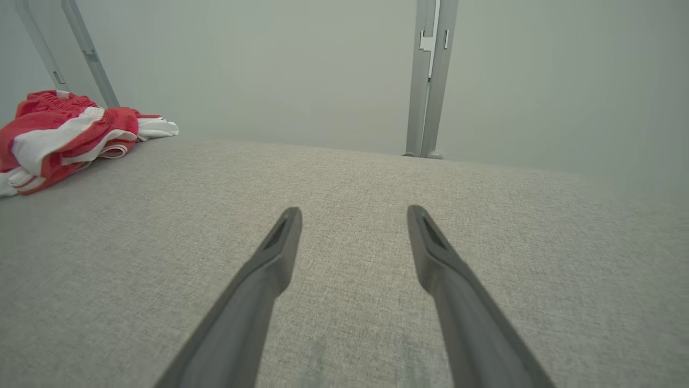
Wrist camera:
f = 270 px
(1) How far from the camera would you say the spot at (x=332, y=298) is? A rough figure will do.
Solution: 7 in
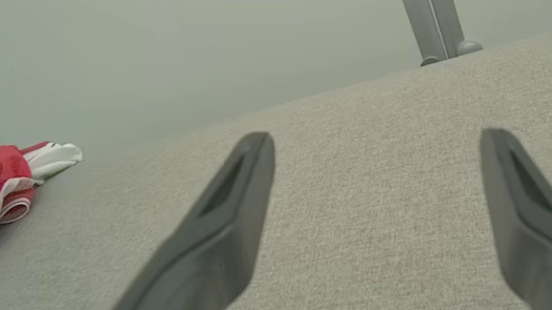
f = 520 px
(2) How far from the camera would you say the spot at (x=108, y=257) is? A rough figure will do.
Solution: 17 in
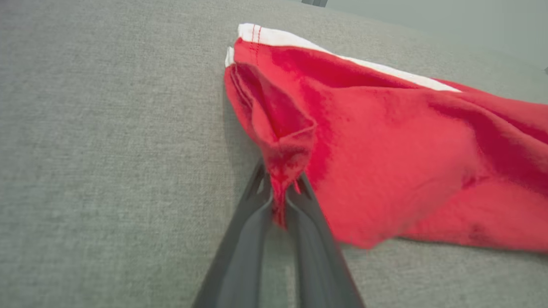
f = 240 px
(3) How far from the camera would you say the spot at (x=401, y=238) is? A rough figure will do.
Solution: 5 in
